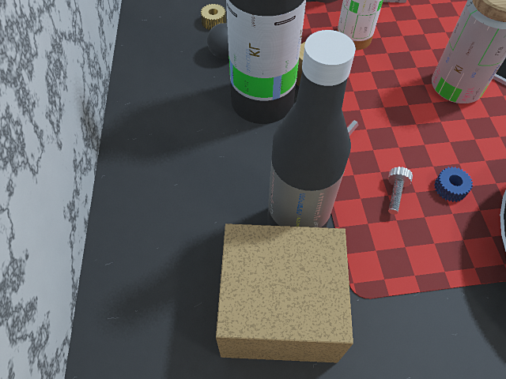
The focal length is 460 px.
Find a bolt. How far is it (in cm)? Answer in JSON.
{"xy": [398, 183], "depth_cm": 47.6}
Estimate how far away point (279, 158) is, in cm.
34.5
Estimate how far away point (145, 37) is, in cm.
61.6
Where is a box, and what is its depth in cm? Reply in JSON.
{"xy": [284, 294], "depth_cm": 35.8}
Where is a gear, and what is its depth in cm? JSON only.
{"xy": [213, 16], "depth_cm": 61.3}
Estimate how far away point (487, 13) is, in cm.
45.4
